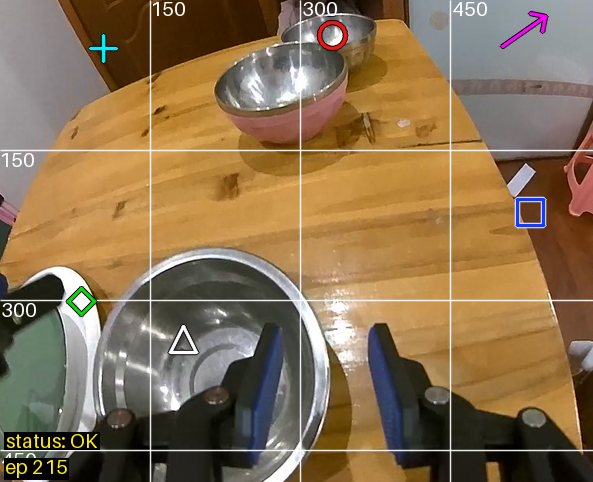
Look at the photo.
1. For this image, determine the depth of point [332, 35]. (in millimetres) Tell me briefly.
About 351mm from the camera.
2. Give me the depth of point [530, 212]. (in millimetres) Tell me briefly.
Its depth is about 908mm.
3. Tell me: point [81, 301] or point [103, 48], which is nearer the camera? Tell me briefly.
That's point [81, 301].
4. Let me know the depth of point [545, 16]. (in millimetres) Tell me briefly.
Roughly 535mm from the viewpoint.
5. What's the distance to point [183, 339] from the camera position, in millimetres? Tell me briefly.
Its depth is about 215mm.
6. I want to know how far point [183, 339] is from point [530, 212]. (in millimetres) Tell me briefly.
Just about 1122mm.
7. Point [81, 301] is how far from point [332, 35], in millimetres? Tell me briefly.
It comes to 401mm.
